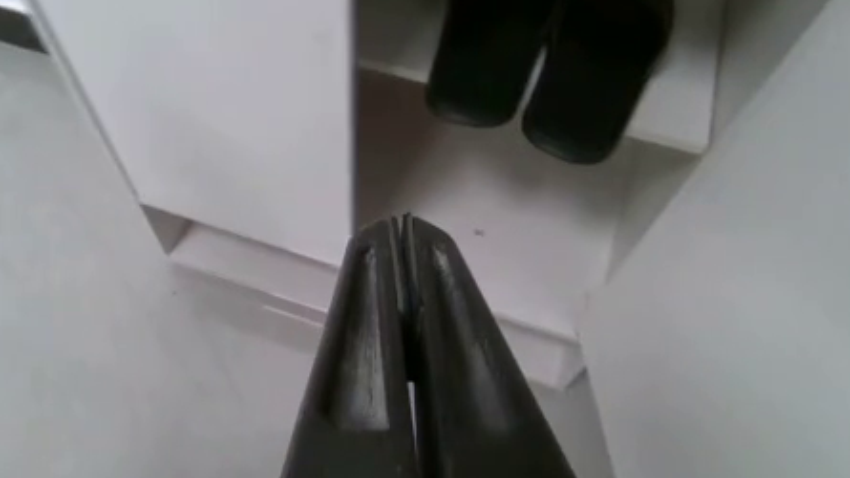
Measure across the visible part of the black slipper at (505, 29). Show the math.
True size ≈ 8.6 cm
Endpoints: (448, 9), (543, 42)
Apparent size = sqrt((543 - 448)^2 + (42 - 9)^2) = 101 px
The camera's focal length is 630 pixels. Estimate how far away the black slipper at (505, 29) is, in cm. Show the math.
Distance from the camera = focal length * true size / apparent size = 630 * 8.6 / 101 = 53.6 cm
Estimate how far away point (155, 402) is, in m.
0.756
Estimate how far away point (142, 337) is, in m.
0.797
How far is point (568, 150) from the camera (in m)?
0.490
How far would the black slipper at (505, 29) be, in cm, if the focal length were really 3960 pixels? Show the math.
Distance from the camera = focal length * true size / apparent size = 3960 * 8.6 / 101 = 337.2 cm
